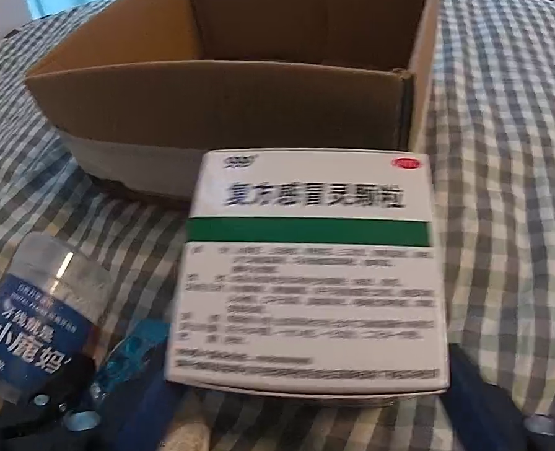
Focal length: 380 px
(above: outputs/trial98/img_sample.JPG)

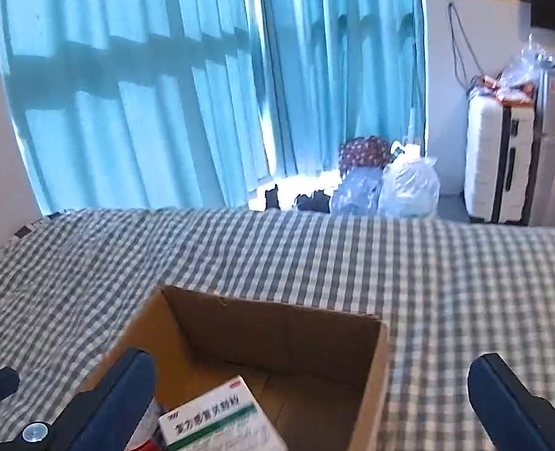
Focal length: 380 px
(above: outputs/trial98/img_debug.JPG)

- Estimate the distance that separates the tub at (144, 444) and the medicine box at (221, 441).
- 7.2 cm
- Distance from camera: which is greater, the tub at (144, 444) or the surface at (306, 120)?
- The surface at (306, 120)
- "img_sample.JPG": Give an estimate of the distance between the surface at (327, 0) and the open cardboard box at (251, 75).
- 18.9 cm
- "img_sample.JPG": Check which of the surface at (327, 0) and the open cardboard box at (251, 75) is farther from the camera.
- The surface at (327, 0)
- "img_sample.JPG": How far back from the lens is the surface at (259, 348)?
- 9.3 cm
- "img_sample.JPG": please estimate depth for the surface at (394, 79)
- 11.5 cm
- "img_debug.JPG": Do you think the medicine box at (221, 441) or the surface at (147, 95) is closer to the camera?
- The medicine box at (221, 441)
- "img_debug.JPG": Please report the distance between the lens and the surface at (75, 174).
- 99.5 cm
